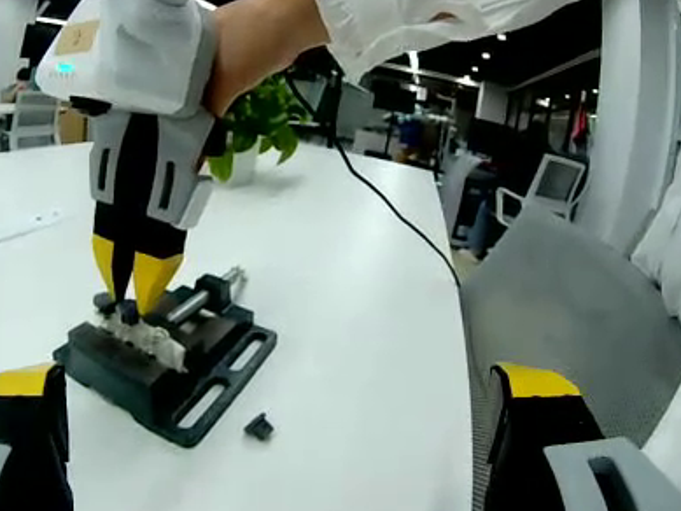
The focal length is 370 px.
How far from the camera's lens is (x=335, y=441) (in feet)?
0.78

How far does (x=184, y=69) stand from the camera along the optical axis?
5.52 inches

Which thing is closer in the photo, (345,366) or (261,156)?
(345,366)

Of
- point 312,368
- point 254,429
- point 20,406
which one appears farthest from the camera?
point 312,368

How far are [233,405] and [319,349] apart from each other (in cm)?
11.1

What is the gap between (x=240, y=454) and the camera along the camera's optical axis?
8.19 inches

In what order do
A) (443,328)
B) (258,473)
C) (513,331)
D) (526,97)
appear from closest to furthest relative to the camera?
1. (258,473)
2. (513,331)
3. (443,328)
4. (526,97)

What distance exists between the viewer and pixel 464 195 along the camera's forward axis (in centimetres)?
295.4

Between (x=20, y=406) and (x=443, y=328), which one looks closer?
(x=20, y=406)

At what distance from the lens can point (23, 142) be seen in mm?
2114

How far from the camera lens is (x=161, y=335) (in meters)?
0.22

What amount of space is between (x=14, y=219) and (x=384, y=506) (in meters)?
0.59

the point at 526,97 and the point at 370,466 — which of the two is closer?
the point at 370,466

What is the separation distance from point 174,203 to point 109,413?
0.15 m

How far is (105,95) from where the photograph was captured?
11.7cm

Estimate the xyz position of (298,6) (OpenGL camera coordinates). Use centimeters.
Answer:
(-1.8, 13.8, -17.1)

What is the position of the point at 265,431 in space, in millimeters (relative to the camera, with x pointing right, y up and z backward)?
(-45, -118, -222)

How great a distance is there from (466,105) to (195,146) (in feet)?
20.76

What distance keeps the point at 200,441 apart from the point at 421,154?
15.286ft

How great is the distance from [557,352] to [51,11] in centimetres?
682.4

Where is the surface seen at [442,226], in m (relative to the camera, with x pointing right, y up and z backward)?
(0.240, 0.063, -0.846)

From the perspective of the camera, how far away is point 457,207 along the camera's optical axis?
9.355 feet

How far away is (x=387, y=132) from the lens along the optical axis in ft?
14.31
